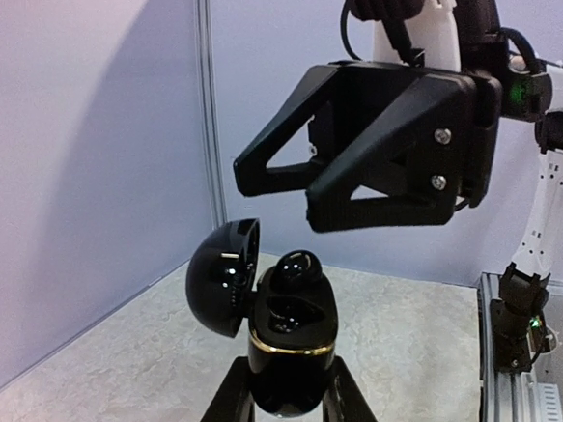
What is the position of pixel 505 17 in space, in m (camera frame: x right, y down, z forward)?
(0.447, -0.383, 0.471)

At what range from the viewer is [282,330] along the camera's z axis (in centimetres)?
7.6

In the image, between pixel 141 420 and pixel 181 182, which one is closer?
pixel 141 420

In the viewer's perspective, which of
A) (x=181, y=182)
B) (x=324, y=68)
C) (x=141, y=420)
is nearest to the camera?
(x=324, y=68)

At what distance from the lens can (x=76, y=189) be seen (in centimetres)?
55.4

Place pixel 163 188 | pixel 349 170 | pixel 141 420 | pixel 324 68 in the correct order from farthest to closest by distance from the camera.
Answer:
pixel 163 188, pixel 141 420, pixel 324 68, pixel 349 170

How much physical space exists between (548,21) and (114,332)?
1068mm

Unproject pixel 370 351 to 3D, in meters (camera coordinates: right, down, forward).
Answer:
(0.149, 0.239, 0.508)

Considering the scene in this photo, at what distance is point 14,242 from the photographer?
0.44 metres

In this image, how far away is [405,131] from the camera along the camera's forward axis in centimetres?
10.9

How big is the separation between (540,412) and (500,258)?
40.5 cm

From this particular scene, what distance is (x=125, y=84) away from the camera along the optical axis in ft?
2.01

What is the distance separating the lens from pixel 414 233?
728 mm

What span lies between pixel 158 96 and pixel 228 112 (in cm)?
20.3

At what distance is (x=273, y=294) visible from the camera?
8.9 centimetres

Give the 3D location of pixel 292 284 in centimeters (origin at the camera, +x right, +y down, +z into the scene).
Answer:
(0.3, 2.1, 9.1)

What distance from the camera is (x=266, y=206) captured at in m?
0.89

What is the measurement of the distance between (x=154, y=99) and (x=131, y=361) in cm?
56.0

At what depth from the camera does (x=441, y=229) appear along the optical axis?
2.282ft

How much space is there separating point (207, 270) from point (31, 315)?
618mm

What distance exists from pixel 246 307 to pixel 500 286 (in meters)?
0.53
